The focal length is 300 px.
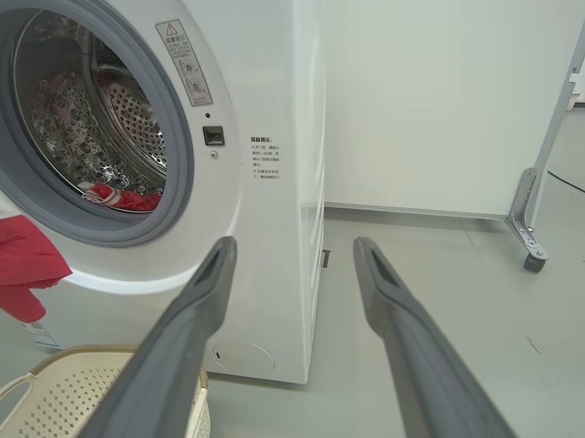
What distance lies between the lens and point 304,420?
0.493m

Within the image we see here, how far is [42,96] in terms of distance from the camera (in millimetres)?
491

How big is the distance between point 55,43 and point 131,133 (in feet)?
0.747

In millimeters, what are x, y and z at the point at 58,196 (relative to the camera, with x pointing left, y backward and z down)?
(355, -436, -34)

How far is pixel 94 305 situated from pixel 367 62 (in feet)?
2.517

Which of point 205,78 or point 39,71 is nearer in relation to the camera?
point 205,78

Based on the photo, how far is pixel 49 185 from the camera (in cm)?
43.8

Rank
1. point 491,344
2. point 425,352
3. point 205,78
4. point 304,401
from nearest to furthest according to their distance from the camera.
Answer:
1. point 425,352
2. point 205,78
3. point 304,401
4. point 491,344

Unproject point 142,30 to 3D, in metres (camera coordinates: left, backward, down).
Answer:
(0.138, -0.266, -0.174)

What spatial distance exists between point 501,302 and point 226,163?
2.389 ft

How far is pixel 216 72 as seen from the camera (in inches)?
10.71

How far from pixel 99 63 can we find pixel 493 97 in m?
0.901

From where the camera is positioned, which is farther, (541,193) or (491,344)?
(541,193)

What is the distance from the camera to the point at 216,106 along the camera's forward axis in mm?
296

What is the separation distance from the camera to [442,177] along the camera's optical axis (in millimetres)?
859

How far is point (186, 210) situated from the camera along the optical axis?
0.370 m

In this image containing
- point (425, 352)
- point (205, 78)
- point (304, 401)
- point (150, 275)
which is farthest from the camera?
point (304, 401)

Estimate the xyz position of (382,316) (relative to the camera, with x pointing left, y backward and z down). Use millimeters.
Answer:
(-23, -78, 25)

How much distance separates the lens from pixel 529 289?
742 mm

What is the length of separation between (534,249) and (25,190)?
1083 mm

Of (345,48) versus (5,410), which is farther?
(345,48)

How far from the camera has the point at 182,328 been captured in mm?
67

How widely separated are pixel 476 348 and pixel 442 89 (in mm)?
590
